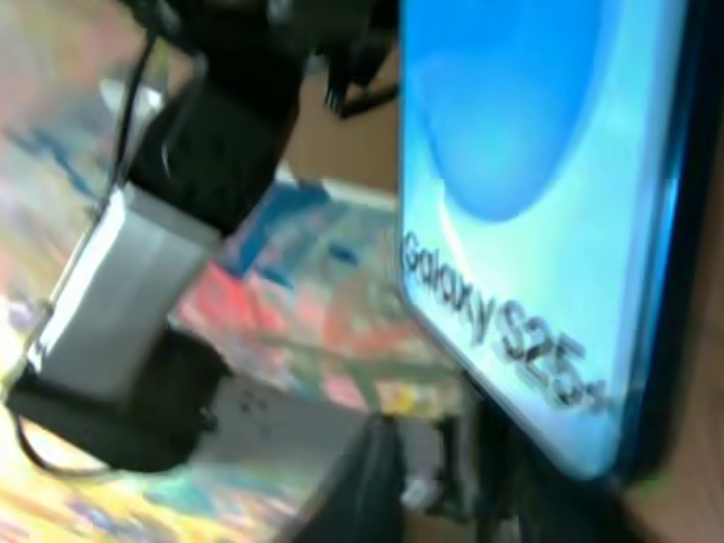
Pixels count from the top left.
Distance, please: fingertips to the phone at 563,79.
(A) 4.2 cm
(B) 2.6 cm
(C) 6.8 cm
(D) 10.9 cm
(C) 6.8 cm
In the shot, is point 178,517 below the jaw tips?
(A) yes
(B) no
(A) yes
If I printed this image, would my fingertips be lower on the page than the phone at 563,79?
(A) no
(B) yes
(B) yes
